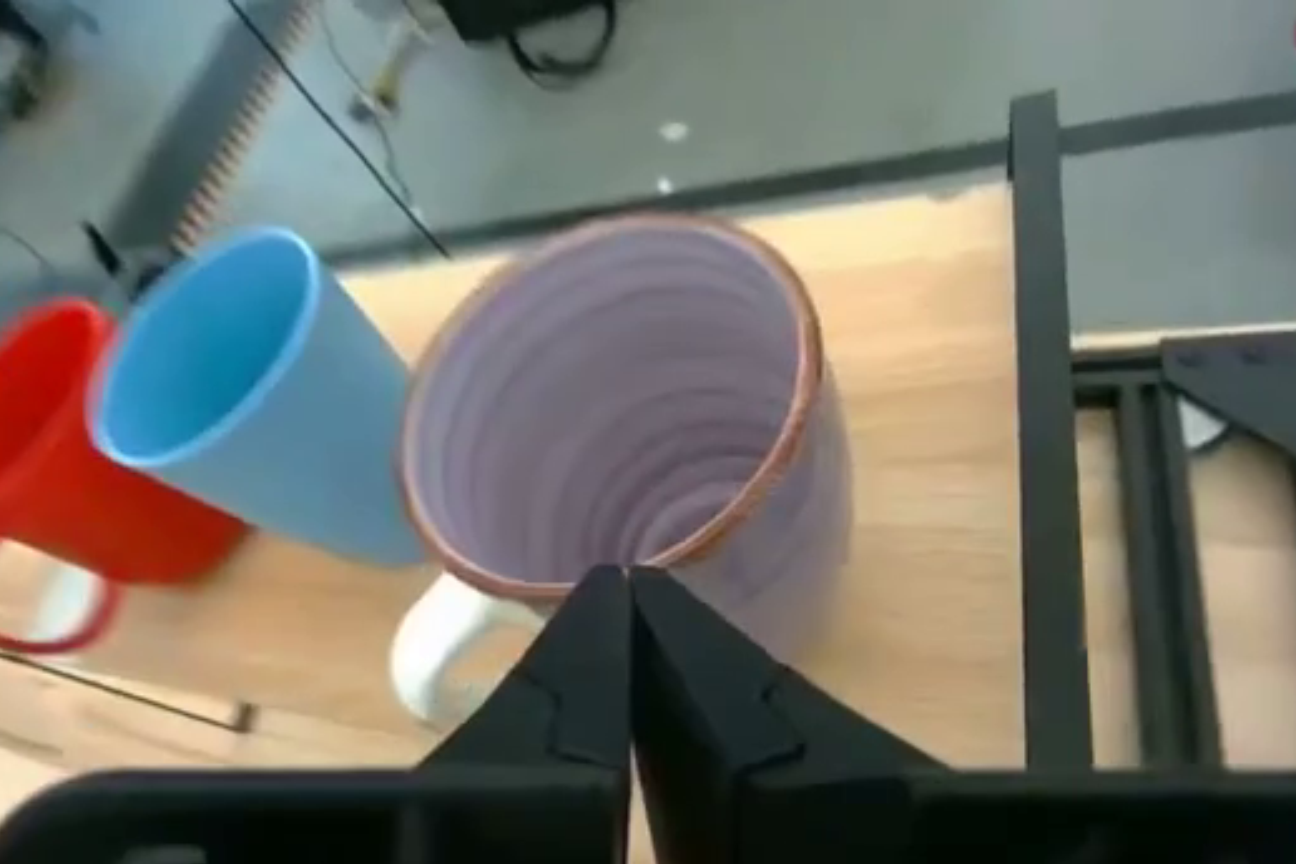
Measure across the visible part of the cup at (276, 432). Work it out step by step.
True size ~ 7.2 cm
Edge pixels: (239, 516), (340, 289)
Size in pixels = sqrt((340 - 239)**2 + (516 - 289)**2) = 248 px
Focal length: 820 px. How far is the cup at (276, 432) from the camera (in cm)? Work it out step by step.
Depth = focal length * true size / size in pixels = 820 * 7.2 / 248 = 23.8 cm
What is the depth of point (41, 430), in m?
0.327
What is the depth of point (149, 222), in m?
2.819
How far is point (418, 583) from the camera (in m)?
0.287
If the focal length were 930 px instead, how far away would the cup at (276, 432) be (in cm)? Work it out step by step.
Depth = focal length * true size / size in pixels = 930 * 7.2 / 248 = 27.0 cm
